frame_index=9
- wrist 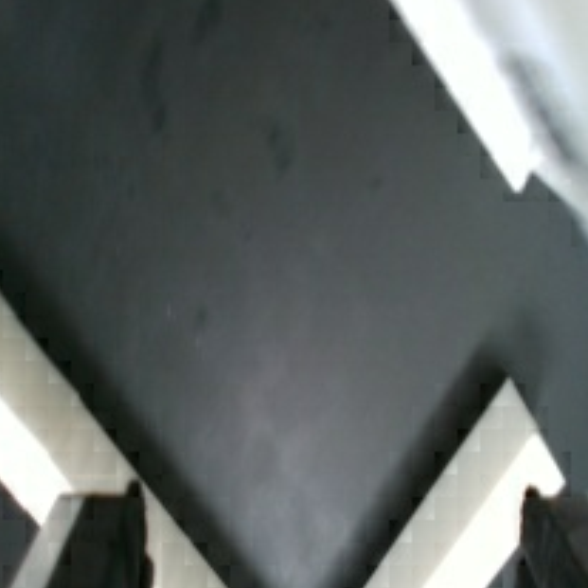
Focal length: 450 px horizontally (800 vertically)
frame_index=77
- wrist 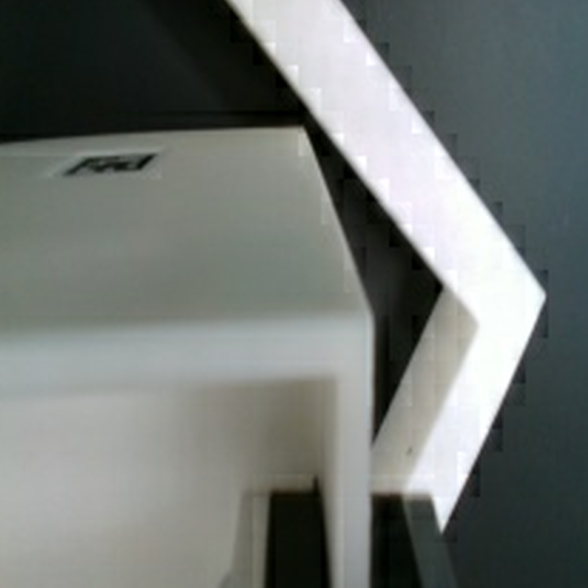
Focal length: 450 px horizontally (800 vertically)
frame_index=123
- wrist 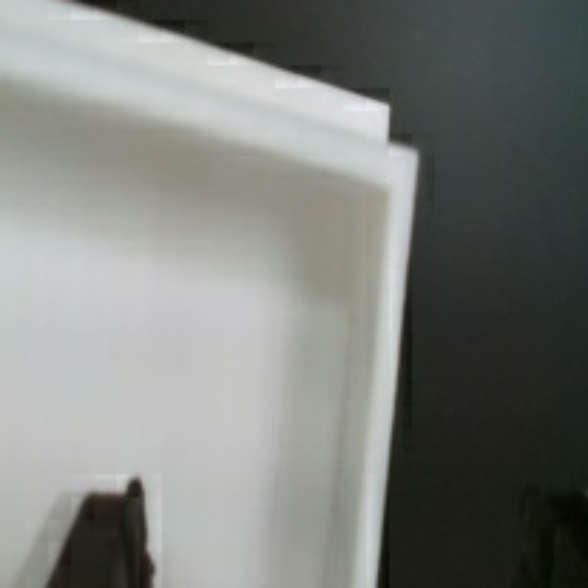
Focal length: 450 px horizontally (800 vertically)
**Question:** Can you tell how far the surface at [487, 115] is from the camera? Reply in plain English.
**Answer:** 20.0 cm.

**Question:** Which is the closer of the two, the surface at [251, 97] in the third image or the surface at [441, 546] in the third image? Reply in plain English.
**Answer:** The surface at [251, 97] in the third image is nearer.

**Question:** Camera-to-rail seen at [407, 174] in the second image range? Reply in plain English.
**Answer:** Roughly 15.3 cm from the viewpoint.

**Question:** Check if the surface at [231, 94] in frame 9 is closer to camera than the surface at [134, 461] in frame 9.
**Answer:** yes

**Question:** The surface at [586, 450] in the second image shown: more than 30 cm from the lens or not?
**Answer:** no

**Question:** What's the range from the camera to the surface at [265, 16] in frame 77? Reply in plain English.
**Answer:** 13.9 cm or so.

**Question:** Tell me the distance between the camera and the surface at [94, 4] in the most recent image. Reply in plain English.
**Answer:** 18.4 cm.

